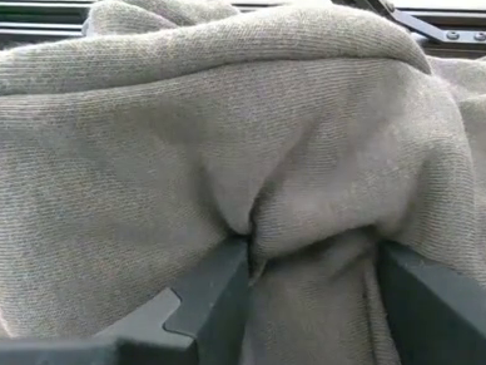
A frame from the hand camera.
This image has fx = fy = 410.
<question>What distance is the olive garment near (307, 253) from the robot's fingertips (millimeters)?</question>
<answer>6 mm.</answer>
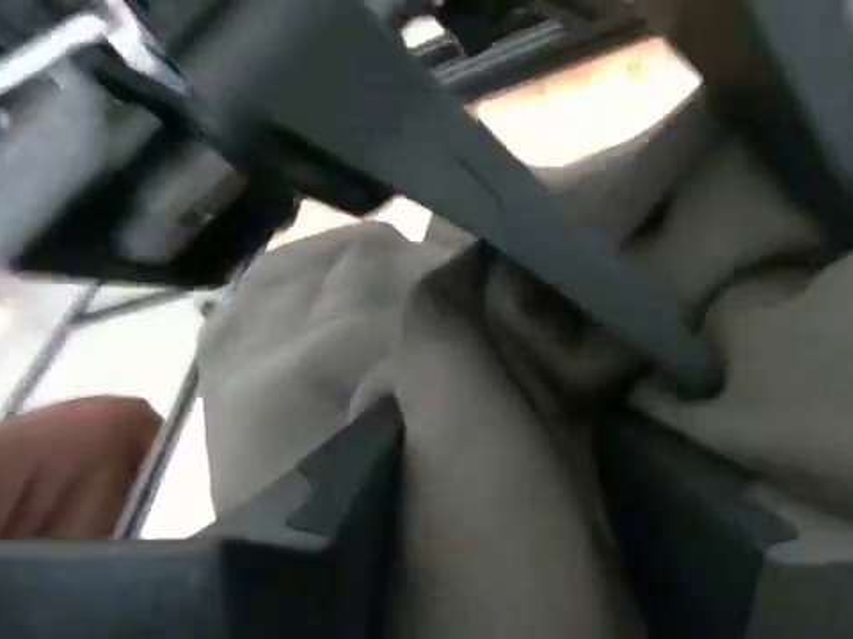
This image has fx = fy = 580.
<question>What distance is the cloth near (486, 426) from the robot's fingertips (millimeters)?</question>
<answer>22 mm.</answer>
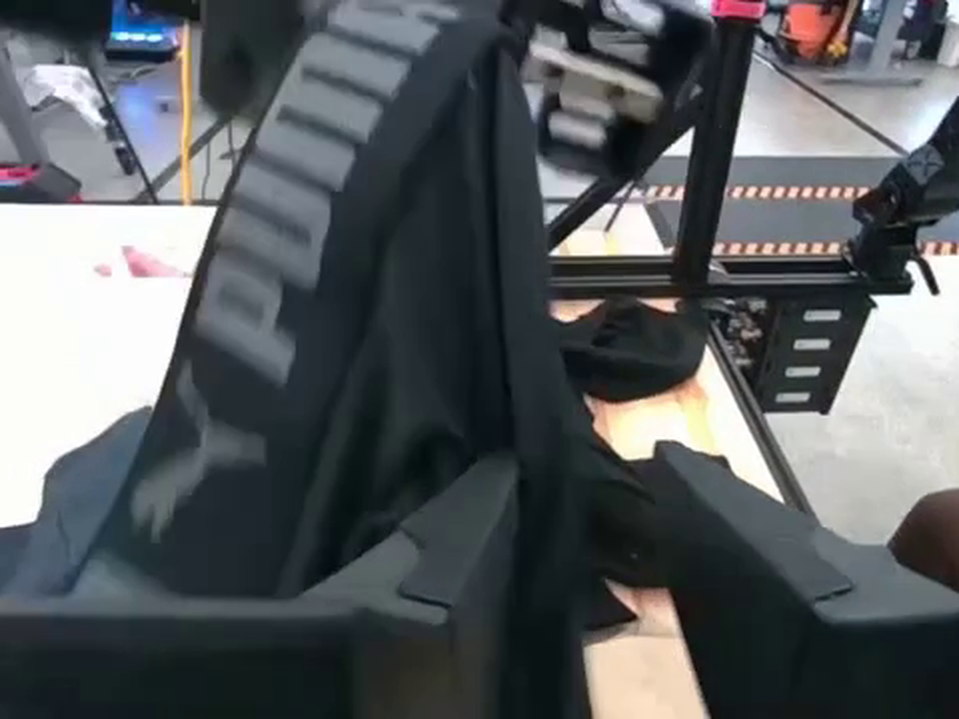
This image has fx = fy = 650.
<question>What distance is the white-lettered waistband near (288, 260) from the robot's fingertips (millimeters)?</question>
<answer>71 mm.</answer>
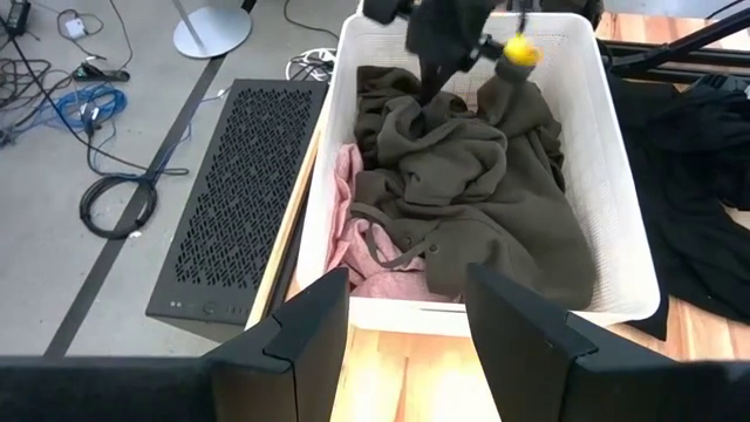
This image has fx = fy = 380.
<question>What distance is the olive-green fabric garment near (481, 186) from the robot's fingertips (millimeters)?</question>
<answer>335 mm.</answer>
